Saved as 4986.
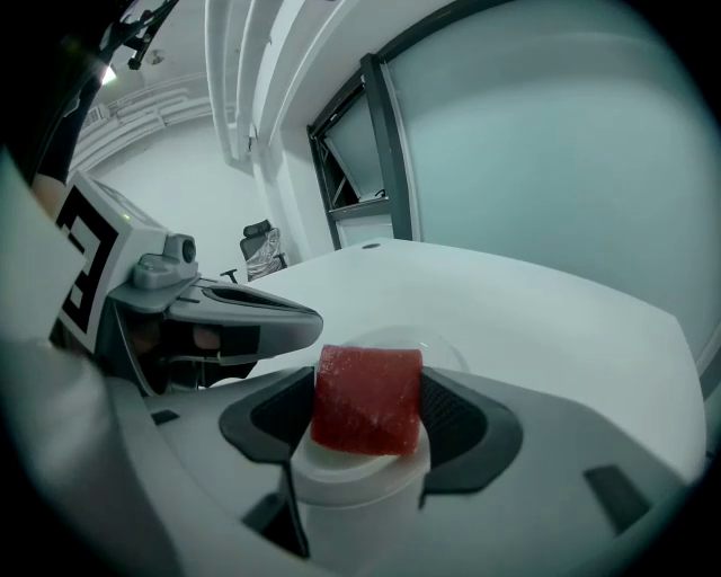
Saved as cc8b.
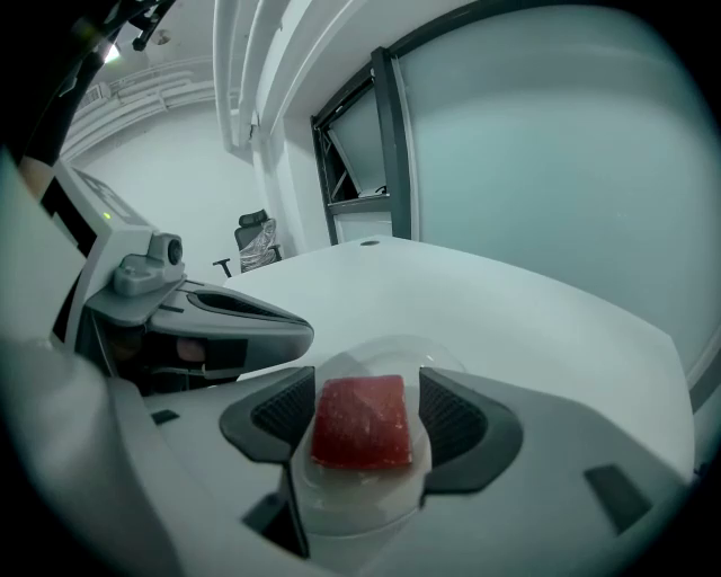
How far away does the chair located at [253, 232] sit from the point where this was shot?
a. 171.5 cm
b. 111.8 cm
a
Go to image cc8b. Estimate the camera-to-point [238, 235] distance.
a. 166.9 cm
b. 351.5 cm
a
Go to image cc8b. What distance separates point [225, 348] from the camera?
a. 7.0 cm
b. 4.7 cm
a
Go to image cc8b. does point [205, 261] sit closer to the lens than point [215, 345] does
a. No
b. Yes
a
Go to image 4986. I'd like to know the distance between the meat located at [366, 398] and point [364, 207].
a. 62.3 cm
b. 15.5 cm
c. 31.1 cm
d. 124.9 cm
d
